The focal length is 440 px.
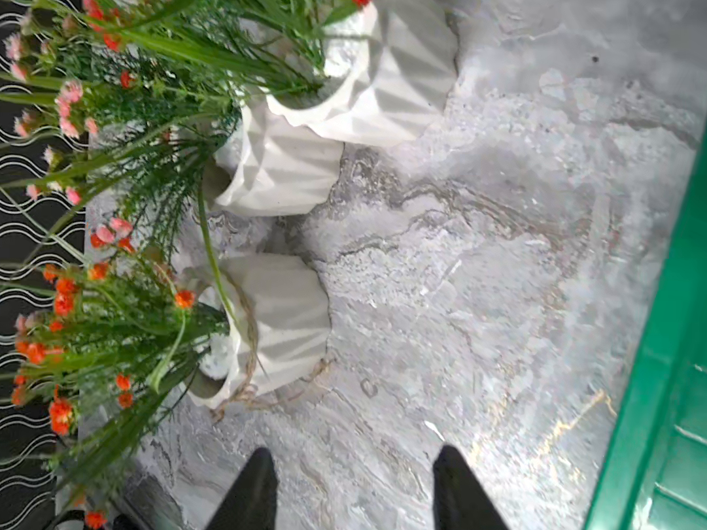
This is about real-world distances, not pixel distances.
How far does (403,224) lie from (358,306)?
64 mm

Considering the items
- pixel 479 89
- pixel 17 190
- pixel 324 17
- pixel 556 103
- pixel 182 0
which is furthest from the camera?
pixel 17 190

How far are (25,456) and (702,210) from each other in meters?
0.782

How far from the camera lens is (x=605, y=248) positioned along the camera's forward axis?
0.683ft

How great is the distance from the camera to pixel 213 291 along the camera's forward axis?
0.277 metres

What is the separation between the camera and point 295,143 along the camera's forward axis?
263mm

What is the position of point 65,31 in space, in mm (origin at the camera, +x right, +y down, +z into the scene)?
(-134, -102, 199)

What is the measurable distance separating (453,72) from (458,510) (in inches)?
8.62

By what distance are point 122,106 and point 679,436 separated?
0.959 ft

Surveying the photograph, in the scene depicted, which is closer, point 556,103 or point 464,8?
point 556,103

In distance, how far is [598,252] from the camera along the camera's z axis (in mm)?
210

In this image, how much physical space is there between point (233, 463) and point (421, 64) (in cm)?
34.4

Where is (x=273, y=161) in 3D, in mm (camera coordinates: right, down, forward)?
(-48, -58, 260)

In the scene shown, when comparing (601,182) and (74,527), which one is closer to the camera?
(601,182)

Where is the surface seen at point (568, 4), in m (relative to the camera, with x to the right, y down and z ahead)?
(0.107, -0.121, 0.207)

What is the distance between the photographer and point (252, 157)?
0.819 ft

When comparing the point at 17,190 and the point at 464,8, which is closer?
the point at 464,8

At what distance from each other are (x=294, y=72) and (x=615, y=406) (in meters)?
0.219

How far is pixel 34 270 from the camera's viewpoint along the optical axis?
0.590 meters

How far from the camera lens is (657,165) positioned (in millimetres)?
191

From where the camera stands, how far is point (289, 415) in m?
0.354

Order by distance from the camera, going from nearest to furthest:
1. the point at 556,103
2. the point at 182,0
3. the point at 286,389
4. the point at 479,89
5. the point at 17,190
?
the point at 182,0, the point at 556,103, the point at 479,89, the point at 286,389, the point at 17,190

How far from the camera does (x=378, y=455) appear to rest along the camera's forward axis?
302mm
